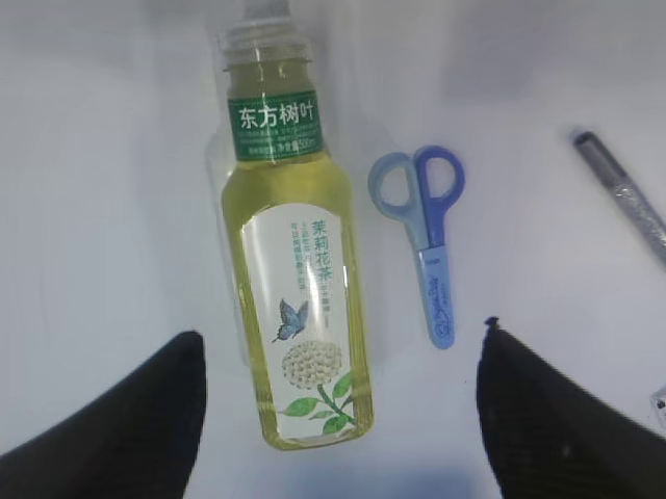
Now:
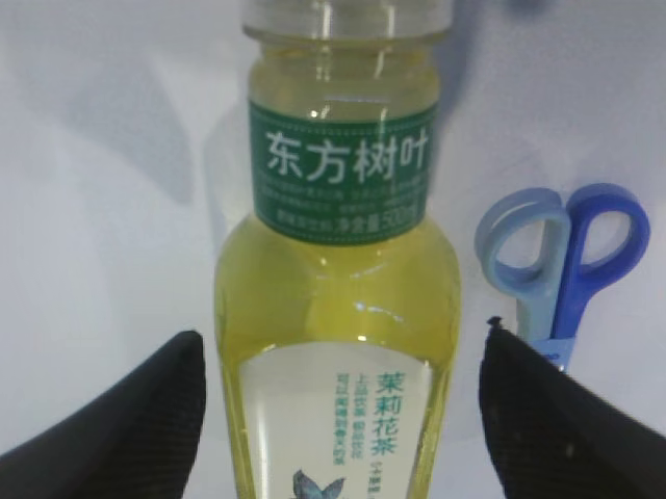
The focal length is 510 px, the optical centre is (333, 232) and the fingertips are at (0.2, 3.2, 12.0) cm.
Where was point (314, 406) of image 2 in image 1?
[282, 249]
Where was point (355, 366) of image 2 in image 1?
[299, 218]
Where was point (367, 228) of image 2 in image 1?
[292, 148]
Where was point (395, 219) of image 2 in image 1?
[305, 144]
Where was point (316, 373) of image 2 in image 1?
[280, 225]
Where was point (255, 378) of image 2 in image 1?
[250, 232]
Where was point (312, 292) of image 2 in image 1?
[270, 183]
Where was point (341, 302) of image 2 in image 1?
[285, 185]
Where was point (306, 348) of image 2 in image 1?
[272, 210]
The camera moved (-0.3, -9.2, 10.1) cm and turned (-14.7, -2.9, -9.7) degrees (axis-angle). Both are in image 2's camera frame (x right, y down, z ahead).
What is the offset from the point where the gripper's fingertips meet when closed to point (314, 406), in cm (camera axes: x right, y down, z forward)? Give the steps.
In image 1: (282, 249)
Lens distortion: small
With the camera's turn undone = (282, 249) rotated by (14.7, 2.9, 9.7) degrees = (316, 110)
Shift in y = 110 − 406 = -296 px
Pixels from centre = 110 − 232 = -122 px
Depth = (focal length × move down − pixels from centre × move ahead) / shift = (510 × (-9.2) − (-122) × 10.1) / (-296) = (-4692 − (-1232.2)) / (-296) = -3459.8 / (-296) = 11.7 cm
Right of the camera = (x − centre x) × depth / focal length = (314 − 333) × 11.7 / 510 = -0.4 cm
Down from the camera = (y − centre y) × depth / focal length = (406 − 232) × 11.7 / 510 = 4.0 cm
Offset = (right, down, depth) − fingertips = (-0.4, 4.0, 11.7) − (0.2, 3.2, 12.0) = (-0.6, 0.8, -0.3) cm
Between the fingers? yes
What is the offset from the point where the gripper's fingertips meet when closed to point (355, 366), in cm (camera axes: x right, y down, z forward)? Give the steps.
In image 1: (299, 218)
Lens distortion: small
With the camera's turn undone = (299, 218) rotated by (14.7, 2.9, 9.7) degrees = (338, 80)
Shift in y = 80 − 366 = -286 px
Pixels from centre = 80 − 232 = -152 px
Depth = (focal length × move down − pixels from centre × move ahead) / shift = (510 × (-9.2) − (-152) × 10.1) / (-286) = (-4692 − (-1535.2)) / (-286) = -3156.8 / (-286) = 11.0 cm
Right of the camera = (x − centre x) × depth / focal length = (355 − 333) × 11.0 / 510 = 0.5 cm
Down from the camera = (y − centre y) × depth / focal length = (366 − 232) × 11.0 / 510 = 2.9 cm
Offset = (right, down, depth) − fingertips = (0.5, 2.9, 11.0) − (0.2, 3.2, 12.0) = (0.3, -0.3, -1.0) cm
Between the fingers? yes
